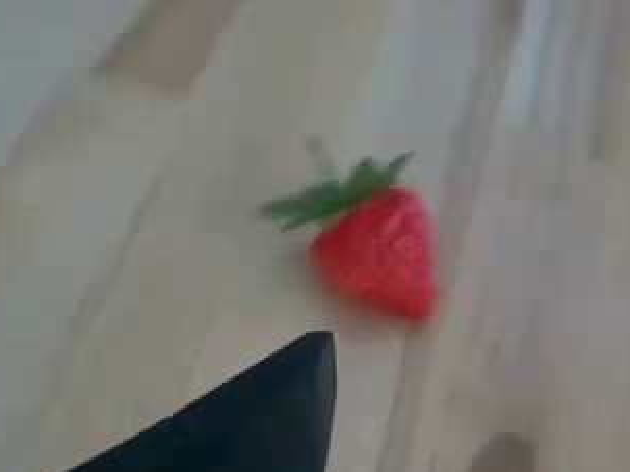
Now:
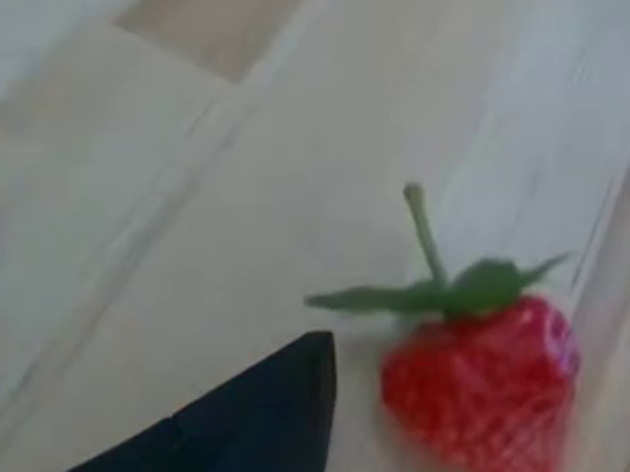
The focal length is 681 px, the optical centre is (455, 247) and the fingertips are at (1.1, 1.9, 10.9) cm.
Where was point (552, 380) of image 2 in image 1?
[416, 233]
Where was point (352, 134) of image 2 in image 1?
[267, 115]
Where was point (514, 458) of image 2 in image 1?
[399, 286]
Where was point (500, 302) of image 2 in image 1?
[377, 192]
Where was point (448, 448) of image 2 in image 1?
[358, 290]
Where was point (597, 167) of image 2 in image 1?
[444, 110]
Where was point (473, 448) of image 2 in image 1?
[372, 284]
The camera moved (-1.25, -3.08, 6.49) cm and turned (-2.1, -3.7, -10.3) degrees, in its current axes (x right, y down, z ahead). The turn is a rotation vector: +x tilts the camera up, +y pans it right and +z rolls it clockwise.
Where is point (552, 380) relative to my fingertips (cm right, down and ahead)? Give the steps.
In image 1: (416, 233)
Lens distortion: small
Corrected for the turn = (416, 233) rotated by (2.1, 3.7, 10.3) degrees = (465, 205)
Disparity in y = 205 − 380 = -175 px
Pixels from centre = 205 − 247 = -42 px
Depth = (focal length × move down − pixels from centre × move ahead) / disparity = (681 × (-3.08) − (-42) × 6.49) / (-175) = (-2097.48 − (-272.58)) / (-175) = -1824.9 / (-175) = 10.4 cm
Right of the camera = (x − centre x) × depth / focal length = (552 − 455) × 10.4 / 681 = 1.5 cm
Down from the camera = (y − centre y) × depth / focal length = (380 − 247) × 10.4 / 681 = 2.0 cm
From the fingertips = (right, down, depth) − fingertips = (1.5, 2.0, 10.4) − (1.1, 1.9, 10.9) = (0.4, 0.1, -0.5) cm
Between the fingers? yes
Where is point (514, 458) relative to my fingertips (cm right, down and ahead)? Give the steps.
In image 1: (399, 286)
Lens distortion: small
Corrected for the turn = (399, 286) rotated by (2.1, 3.7, 10.3) degrees = (439, 254)
Disparity in y = 254 − 458 = -204 px
Pixels from centre = 254 − 247 = 7 px
Depth = (focal length × move down − pixels from centre × move ahead) / disparity = (681 × (-3.08) − 7 × 6.49) / (-204) = (-2097.48 − 45.43) / (-204) = -2142.91 / (-204) = 10.5 cm
Right of the camera = (x − centre x) × depth / focal length = (514 − 455) × 10.5 / 681 = 0.9 cm
Down from the camera = (y − centre y) × depth / focal length = (458 − 247) × 10.5 / 681 = 3.3 cm
From the fingertips = (right, down, depth) − fingertips = (0.9, 3.3, 10.5) − (1.1, 1.9, 10.9) = (-0.2, 1.4, -0.4) cm
Between the fingers? maybe
